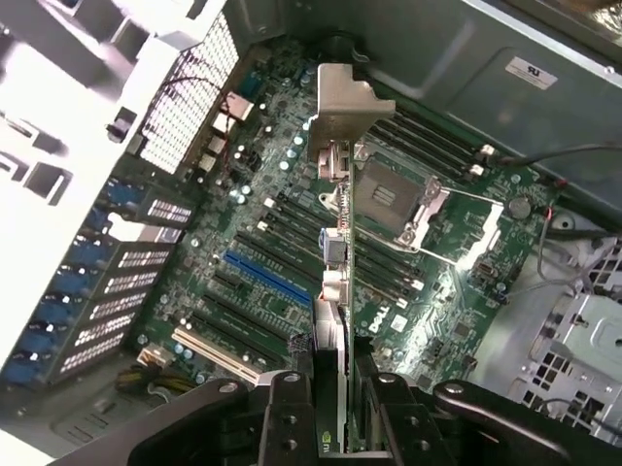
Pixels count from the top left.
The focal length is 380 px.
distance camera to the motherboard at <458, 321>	35cm.
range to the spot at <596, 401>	28cm.
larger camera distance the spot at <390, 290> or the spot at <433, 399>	The spot at <390, 290>.
